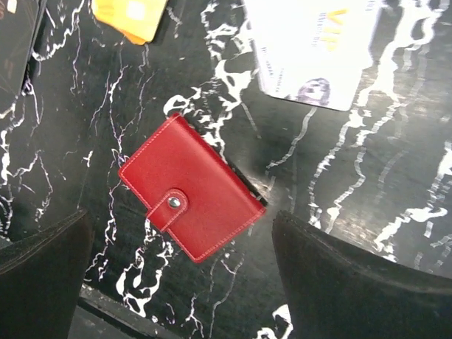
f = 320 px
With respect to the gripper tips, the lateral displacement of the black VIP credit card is 158 millimeters to the left.
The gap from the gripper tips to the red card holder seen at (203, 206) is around 108 millimeters.
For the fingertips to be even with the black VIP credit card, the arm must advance 216 millimeters.
